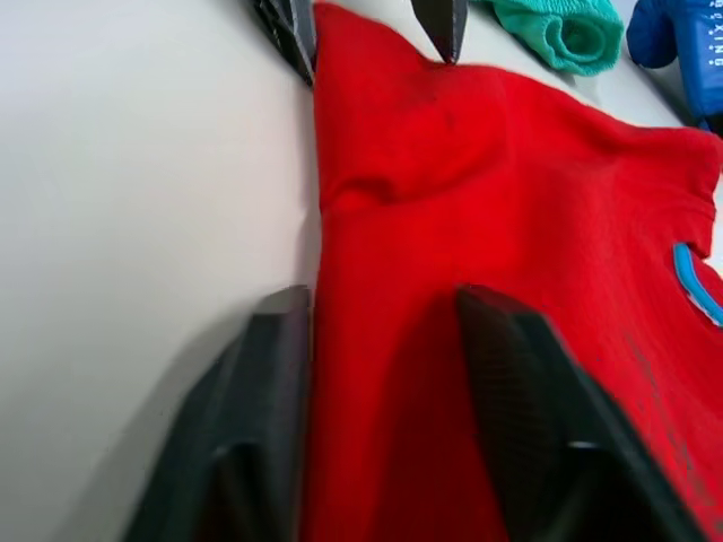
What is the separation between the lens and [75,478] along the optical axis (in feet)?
0.22

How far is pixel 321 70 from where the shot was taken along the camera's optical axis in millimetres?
137

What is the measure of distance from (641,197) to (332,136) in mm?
160

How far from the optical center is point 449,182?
12.7 cm

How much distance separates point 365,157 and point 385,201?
1.2cm

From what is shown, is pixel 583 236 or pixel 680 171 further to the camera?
pixel 680 171

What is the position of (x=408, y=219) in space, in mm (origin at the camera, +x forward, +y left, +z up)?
(111, -11, 12)

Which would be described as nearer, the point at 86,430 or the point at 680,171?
the point at 86,430

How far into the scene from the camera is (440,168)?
126mm

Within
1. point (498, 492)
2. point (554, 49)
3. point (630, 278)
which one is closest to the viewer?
point (498, 492)

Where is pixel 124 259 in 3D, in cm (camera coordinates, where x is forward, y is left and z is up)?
(8.7, 4.7, 0.2)

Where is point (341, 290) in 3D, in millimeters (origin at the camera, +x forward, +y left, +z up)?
(93, 4, -5)

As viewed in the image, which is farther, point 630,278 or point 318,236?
point 630,278

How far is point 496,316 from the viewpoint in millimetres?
76

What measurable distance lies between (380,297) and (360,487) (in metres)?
0.04

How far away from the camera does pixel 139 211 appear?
3.66 inches

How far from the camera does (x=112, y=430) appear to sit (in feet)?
0.24

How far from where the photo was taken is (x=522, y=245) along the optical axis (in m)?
0.13

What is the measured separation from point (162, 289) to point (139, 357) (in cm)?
1.4

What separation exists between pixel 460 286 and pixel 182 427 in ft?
0.22

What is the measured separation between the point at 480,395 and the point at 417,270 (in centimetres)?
3.4

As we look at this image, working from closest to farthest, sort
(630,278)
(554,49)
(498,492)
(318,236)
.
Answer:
(498,492), (318,236), (630,278), (554,49)

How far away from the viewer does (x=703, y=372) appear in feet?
0.48
